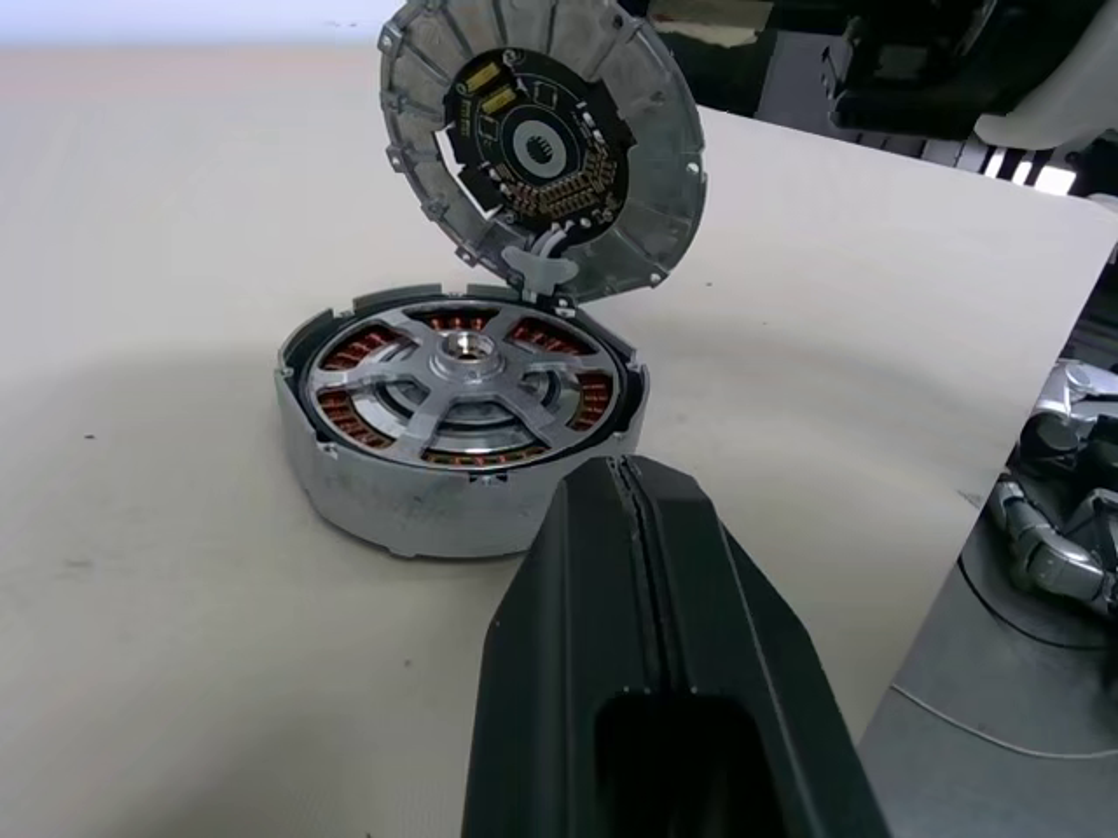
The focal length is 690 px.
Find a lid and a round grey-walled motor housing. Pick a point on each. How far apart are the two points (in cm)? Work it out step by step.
Lid: at (545, 131), depth ≈ 16.2 cm
Round grey-walled motor housing: at (441, 507), depth ≈ 14.8 cm
Gap in the image plane ≈ 9.0 cm
Depth gap = 16.2 - 14.8 = 1.4 cm
Total distance = √(gap in the image plane² + depth gap²) = √(9.0² + 1.4²) = 9.1 cm
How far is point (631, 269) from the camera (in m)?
0.179
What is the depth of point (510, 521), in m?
0.153
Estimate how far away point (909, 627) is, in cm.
15.8
